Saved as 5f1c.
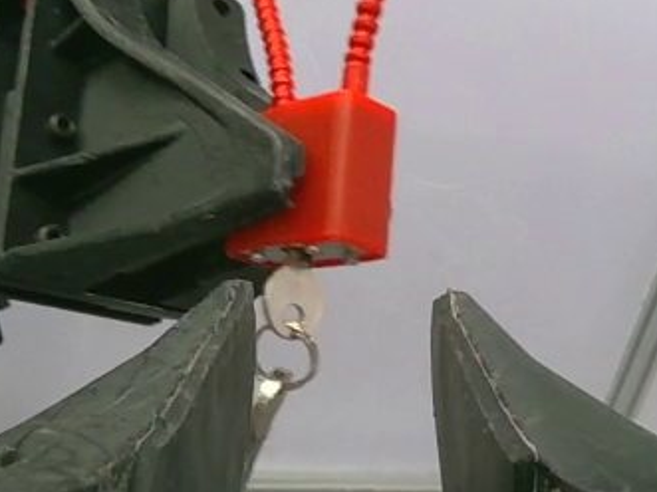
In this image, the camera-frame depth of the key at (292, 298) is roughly 6.7 in.
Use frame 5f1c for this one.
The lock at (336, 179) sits 6.4 in from the camera.
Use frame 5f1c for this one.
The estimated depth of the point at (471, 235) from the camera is 33.8 in.
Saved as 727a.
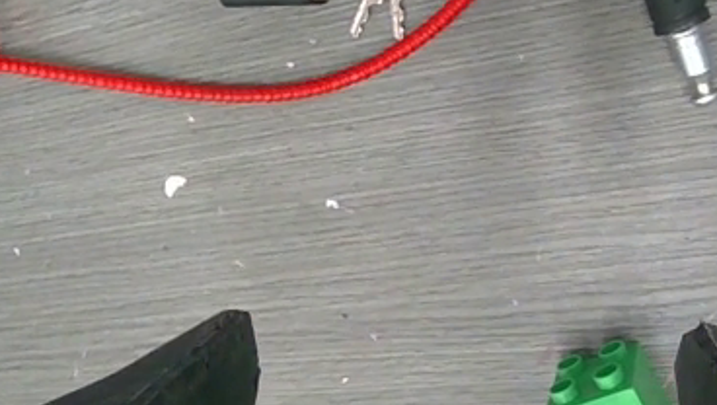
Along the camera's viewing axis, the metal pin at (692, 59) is 9.1 in out.
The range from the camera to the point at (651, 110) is 9.9 in.
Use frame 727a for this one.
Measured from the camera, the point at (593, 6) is 9.8 in away.
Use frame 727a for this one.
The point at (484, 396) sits 12.0 in from the camera.
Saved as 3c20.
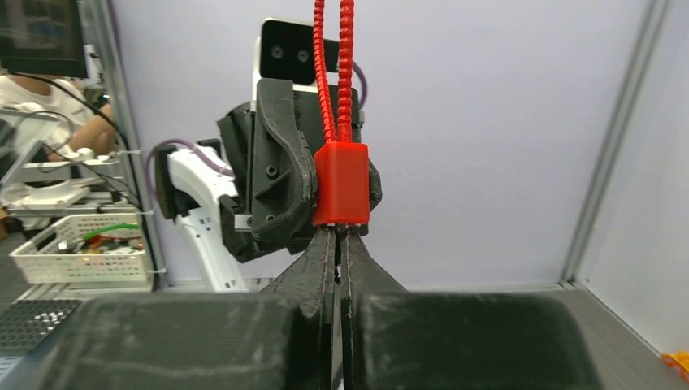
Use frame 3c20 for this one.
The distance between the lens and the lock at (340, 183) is 5.1 in.
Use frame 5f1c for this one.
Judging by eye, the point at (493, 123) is 31.9 in from the camera.
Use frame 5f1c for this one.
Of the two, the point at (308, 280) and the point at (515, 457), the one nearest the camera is the point at (515, 457).
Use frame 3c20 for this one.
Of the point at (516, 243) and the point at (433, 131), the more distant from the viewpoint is the point at (516, 243).
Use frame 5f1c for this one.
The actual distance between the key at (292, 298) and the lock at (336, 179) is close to 1.0 in.
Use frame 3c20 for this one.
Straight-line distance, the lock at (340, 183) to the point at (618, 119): 34.2 in.
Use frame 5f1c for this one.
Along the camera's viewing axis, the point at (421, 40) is 29.9 in out.
